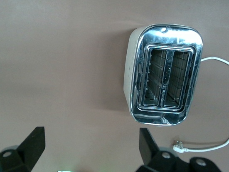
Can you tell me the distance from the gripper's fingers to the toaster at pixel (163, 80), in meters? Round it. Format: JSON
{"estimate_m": 0.27}
